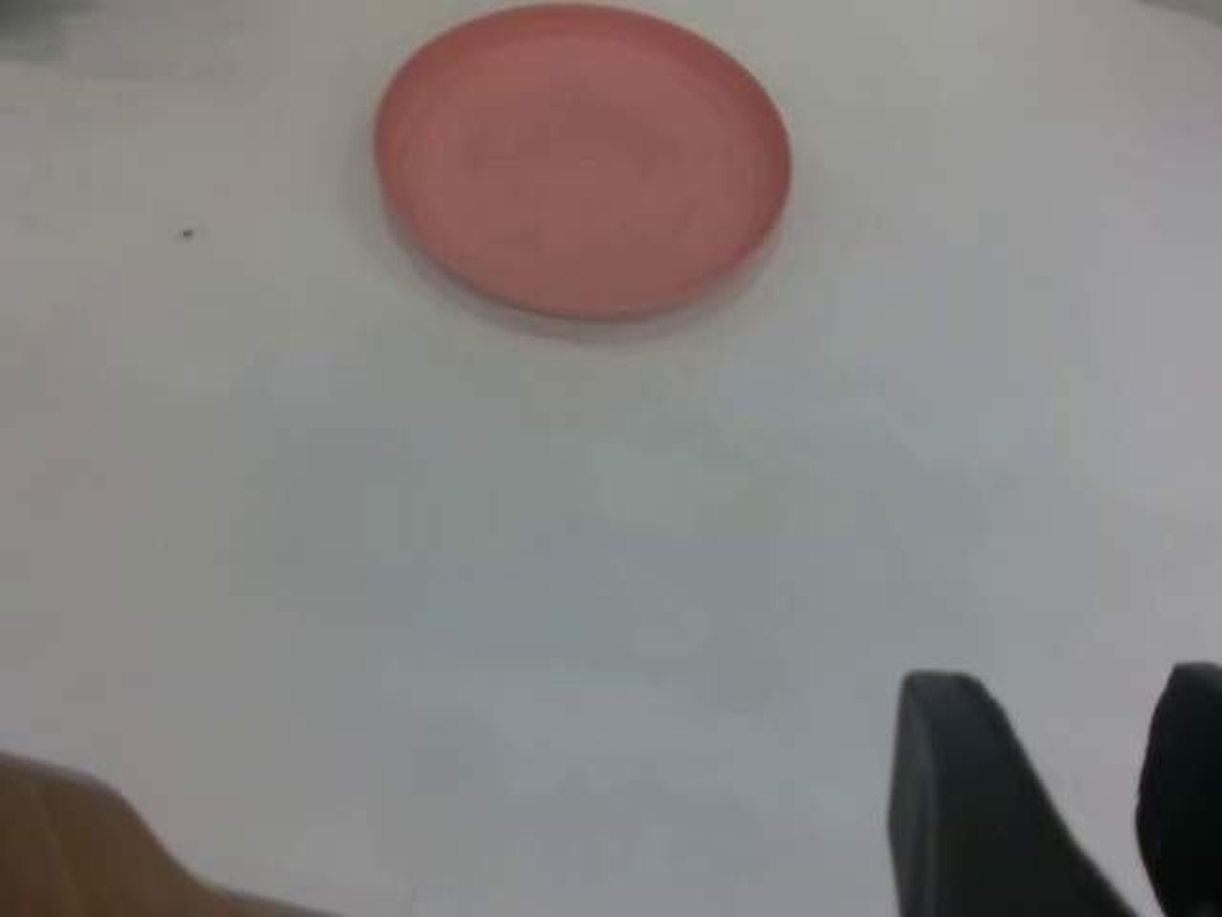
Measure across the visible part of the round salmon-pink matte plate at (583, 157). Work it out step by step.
Actual size: about 20.5 cm
Edge pixels: (377, 162), (791, 162)
Size in pixels = 791 - 377 = 414 px
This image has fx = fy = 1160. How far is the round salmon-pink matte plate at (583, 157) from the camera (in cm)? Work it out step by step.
Distance = focal length * actual size / size in pixels = 1160 * 20.5 / 414 = 57.4 cm
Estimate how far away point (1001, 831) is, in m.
0.092
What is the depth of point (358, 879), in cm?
40.4
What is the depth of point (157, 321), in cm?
51.7
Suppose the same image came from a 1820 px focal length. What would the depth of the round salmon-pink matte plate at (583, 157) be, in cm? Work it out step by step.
Distance = focal length * actual size / size in pixels = 1820 * 20.5 / 414 = 90.1 cm
